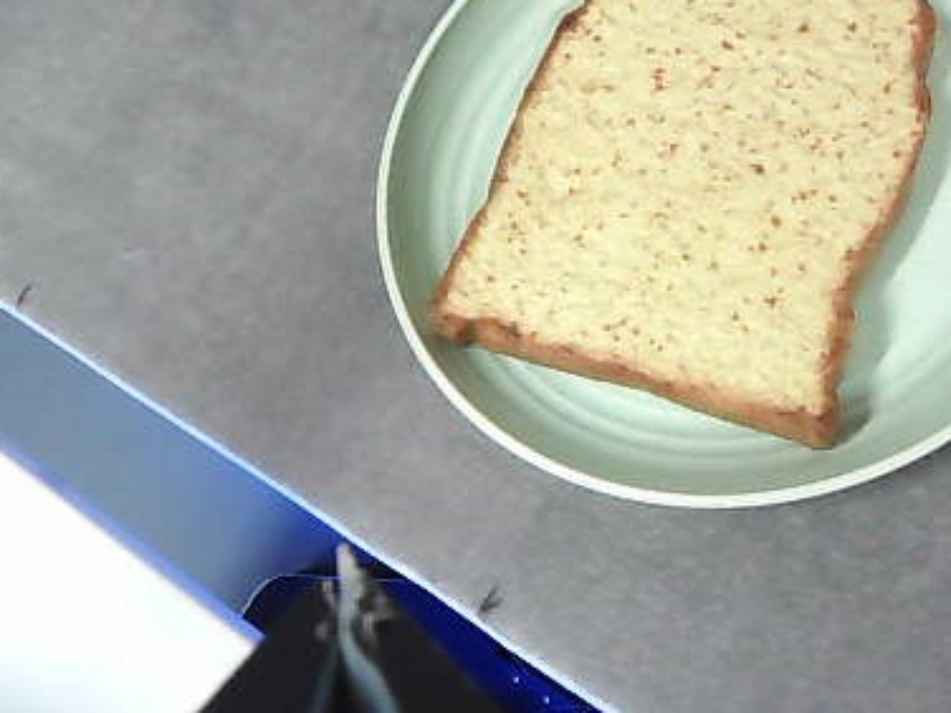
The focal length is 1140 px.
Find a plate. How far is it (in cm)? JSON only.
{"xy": [423, 241], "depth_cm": 35.9}
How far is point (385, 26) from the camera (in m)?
0.400
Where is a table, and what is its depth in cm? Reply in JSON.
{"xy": [26, 67], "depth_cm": 46.6}
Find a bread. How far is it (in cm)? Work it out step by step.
Pixel: (704, 165)
Opposite edges: (521, 105), (896, 218)
Apparent span = sqrt((896 - 521)^2 + (218 - 105)^2) = 392 px
True span: about 10.9 cm
Distance from the camera = focal length * true span / apparent span = 1140 * 10.9 / 392 = 31.7 cm
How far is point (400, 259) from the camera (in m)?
0.352
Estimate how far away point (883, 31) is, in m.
0.314
